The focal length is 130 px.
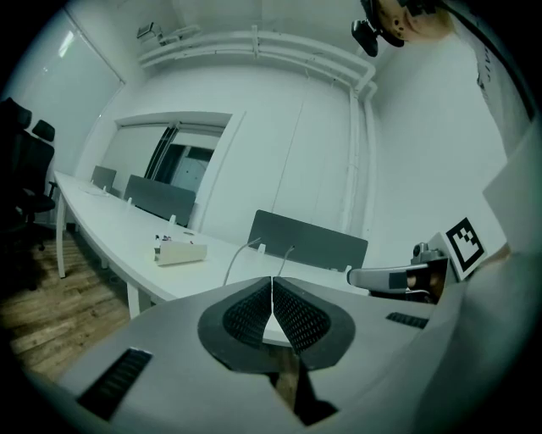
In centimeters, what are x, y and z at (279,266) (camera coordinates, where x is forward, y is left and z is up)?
(60.2, -3.9, -25.1)

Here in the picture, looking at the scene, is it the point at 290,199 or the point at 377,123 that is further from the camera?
the point at 377,123

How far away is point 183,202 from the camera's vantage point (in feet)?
2.602

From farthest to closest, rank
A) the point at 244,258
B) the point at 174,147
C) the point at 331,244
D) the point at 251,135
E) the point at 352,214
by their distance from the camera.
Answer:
the point at 174,147 > the point at 251,135 > the point at 352,214 > the point at 331,244 > the point at 244,258

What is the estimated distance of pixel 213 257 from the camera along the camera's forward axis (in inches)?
18.36

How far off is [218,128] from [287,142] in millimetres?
781

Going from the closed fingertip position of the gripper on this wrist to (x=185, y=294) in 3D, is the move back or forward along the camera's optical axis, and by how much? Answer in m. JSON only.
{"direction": "forward", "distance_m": 0.095}

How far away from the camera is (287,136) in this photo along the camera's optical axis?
100.3 centimetres

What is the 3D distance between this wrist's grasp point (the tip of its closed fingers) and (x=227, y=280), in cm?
28.5

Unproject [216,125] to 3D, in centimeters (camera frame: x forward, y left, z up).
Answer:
(114.6, 58.4, 96.0)

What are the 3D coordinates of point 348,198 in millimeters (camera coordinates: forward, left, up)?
(890, -592, 129)

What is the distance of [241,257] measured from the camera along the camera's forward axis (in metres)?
0.586

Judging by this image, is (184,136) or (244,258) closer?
(244,258)

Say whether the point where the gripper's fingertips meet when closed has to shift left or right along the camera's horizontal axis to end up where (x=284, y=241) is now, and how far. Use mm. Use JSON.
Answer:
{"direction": "right", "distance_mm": 78}

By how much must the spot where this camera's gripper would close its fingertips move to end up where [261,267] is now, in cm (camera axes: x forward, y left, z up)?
(41.1, 4.9, -16.7)

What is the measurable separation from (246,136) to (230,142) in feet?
0.473

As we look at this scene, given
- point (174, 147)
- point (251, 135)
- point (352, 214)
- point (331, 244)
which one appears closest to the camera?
point (331, 244)

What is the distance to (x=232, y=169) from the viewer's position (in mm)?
943

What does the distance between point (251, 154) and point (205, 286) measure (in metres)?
0.964

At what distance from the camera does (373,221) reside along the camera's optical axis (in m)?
0.901

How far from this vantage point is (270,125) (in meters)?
1.005

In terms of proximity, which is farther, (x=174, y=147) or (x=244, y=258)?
(x=174, y=147)

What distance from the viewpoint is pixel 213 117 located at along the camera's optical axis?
3.384 feet

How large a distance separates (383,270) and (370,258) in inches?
41.55

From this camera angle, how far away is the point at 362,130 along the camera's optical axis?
1043mm

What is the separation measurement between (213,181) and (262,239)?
565 millimetres

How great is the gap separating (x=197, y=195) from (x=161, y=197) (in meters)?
0.298
